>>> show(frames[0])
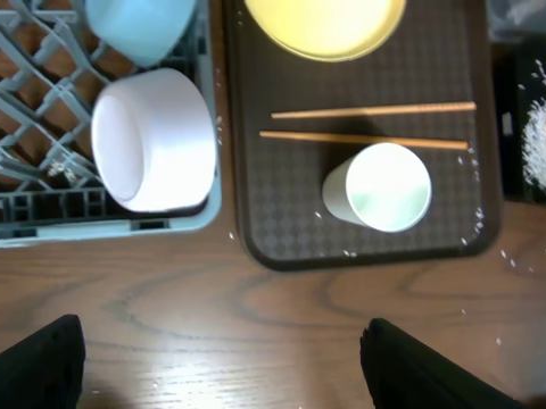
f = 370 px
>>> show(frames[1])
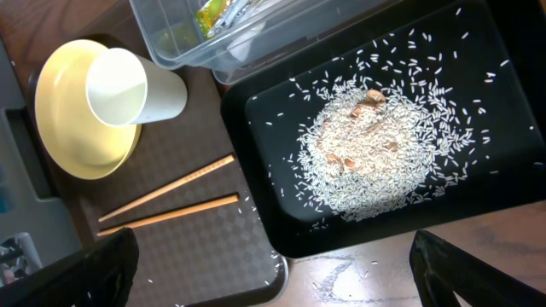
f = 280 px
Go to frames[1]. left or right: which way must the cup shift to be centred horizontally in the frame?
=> Right.
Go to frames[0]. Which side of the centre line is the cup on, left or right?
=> Right.
